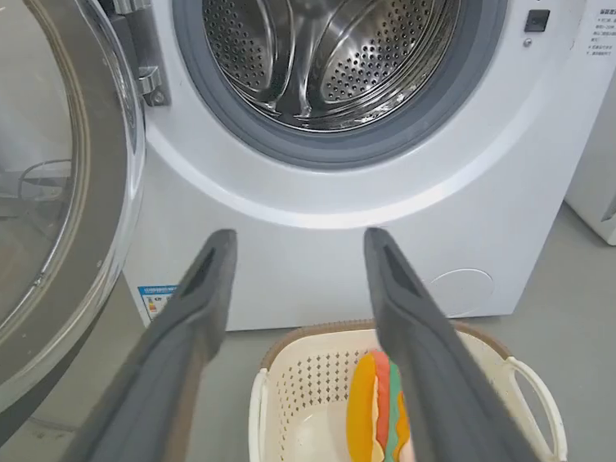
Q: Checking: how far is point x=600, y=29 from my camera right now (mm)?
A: Around 396 mm.
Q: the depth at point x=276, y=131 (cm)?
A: It's roughly 48.6 cm from the lens.
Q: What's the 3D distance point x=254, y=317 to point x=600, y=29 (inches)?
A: Around 22.6 in.
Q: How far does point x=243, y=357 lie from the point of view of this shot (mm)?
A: Depth: 646 mm.
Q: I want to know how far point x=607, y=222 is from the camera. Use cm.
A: Looks like 82.5 cm.
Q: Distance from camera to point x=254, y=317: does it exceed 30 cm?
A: yes
